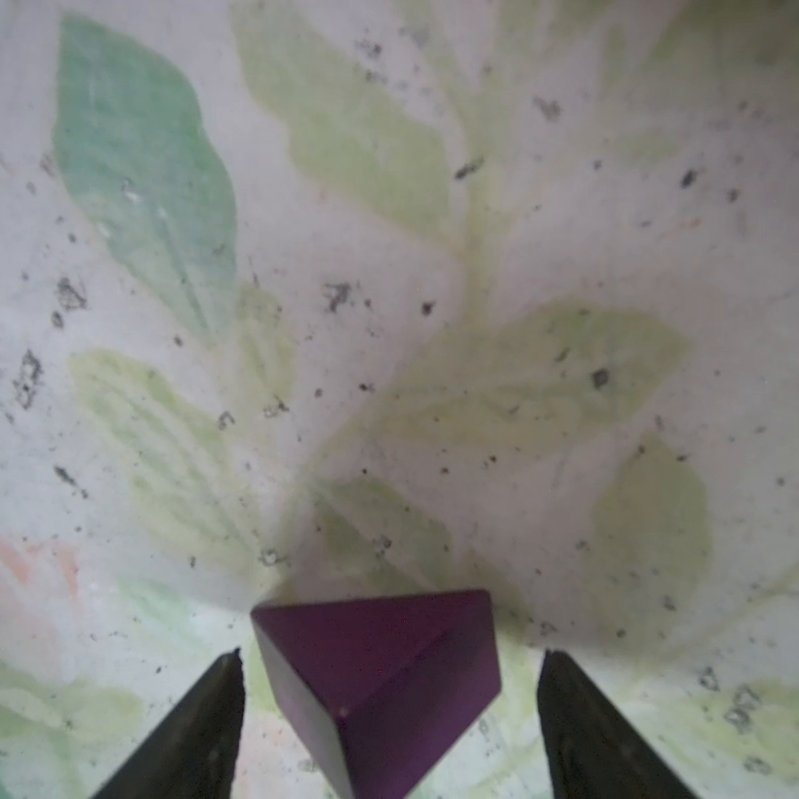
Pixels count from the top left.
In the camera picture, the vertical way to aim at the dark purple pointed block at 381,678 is up.
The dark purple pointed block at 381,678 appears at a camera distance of 8.4 cm.
